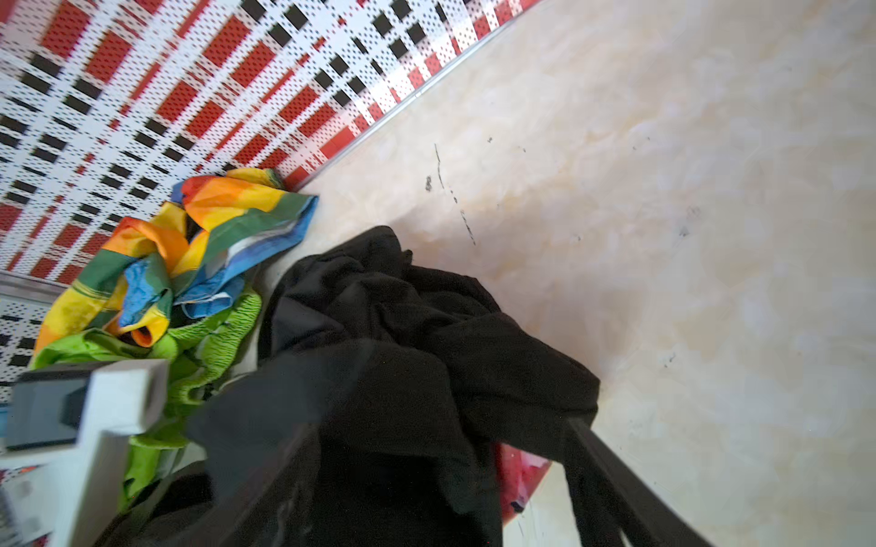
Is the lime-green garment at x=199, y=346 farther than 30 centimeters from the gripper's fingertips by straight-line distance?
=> Yes
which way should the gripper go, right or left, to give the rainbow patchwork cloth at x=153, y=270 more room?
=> Right
